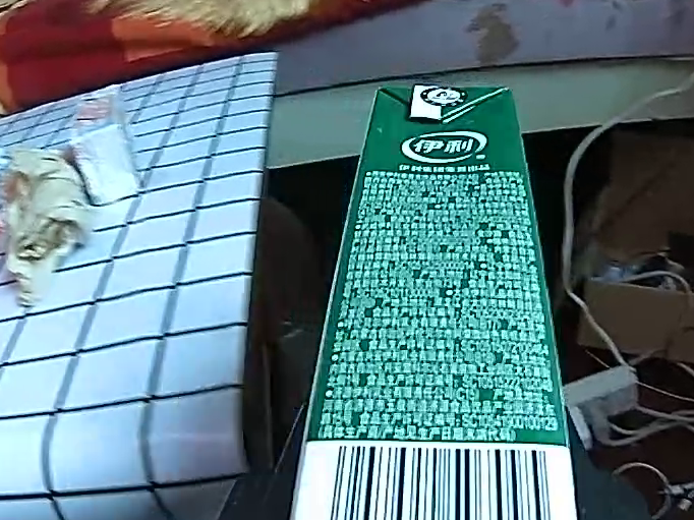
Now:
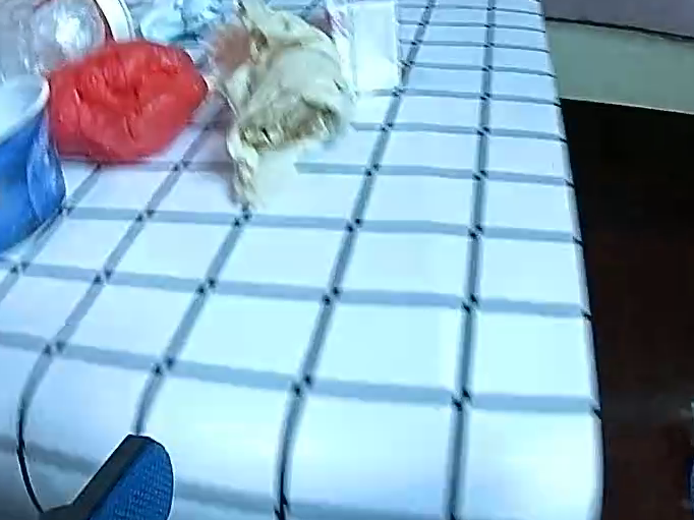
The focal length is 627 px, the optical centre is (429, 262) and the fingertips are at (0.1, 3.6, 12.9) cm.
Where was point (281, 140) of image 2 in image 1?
[45, 252]
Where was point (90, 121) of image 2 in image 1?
out of view
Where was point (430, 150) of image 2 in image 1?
[154, 233]
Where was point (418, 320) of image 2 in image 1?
[130, 353]
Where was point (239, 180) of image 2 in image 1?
[21, 288]
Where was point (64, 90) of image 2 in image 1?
out of view
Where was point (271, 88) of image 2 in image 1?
[30, 214]
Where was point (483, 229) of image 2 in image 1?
[181, 282]
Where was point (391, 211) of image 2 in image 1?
[121, 285]
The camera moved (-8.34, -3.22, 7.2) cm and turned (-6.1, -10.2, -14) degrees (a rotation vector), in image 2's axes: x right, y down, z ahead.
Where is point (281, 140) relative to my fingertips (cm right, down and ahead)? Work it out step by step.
In image 1: (45, 252)
Lens distortion: too large to triangulate
Estimated depth ≈ 24.7 cm
Right of the camera ≈ -6.0 cm
Down from the camera ≈ -5.0 cm
Offset = (right, down, depth) − fingertips = (-6.0, -5.0, 24.7) − (0.1, 3.6, 12.9) = (-6.1, -8.6, 11.8) cm
Is that point where the fingertips would close? no
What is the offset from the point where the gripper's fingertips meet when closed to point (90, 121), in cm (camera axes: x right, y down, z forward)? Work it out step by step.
In image 1: out of view, so can't triangulate
Estimated depth ≈ 25.5 cm
Right of the camera ≈ -15.8 cm
Down from the camera ≈ -6.6 cm
Offset = (right, down, depth) − fingertips = (-15.8, -6.6, 25.5) − (0.1, 3.6, 12.9) = (-15.9, -10.2, 12.6) cm
Is that point where the fingertips would close? no
